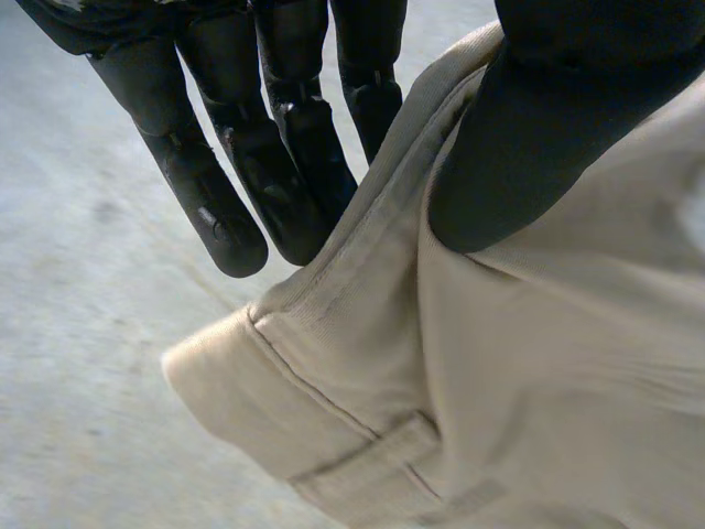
Kindly provide the distance between the spot at pixel (179, 244) and the spot at pixel (242, 300). (in inches)
Answer:
6.4
Quick one: depth of the spot at pixel (422, 17), in inches?
Answer:
40.7
Which of the spot at pixel (89, 325) and the spot at pixel (19, 96) is at the greater distance from the camera?
Answer:
spot at pixel (19, 96)
Estimate how far from the lens the spot at pixel (242, 300) is. (in inches)
Answer:
28.5
The spot at pixel (33, 285) closer than 70 inches to the lens? (yes/no)
Answer:
yes
What distance is the spot at pixel (179, 244) from the camera at, in inches?
Answer:
30.2
For this image, determine the depth of the spot at pixel (29, 379). (in inches)
Answer:
26.1
Please compute the straight-line distance between the spot at pixel (422, 17) and the spot at pixel (89, 325). (in inches)
Answer:
38.5
